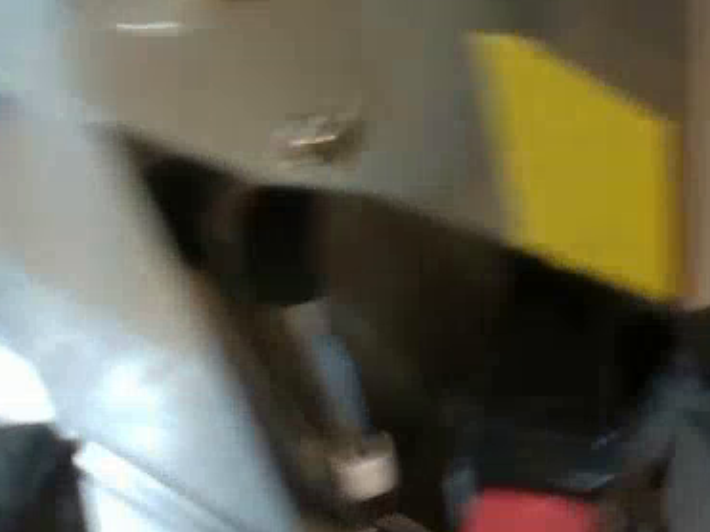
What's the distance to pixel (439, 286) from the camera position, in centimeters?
34.0 cm

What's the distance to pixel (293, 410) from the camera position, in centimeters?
30.2 cm

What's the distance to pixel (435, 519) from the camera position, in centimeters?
34.0 cm

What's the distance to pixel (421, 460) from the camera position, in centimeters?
35.2 cm

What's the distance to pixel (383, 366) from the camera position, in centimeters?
32.8 cm

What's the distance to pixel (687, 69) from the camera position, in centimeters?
14.1 cm

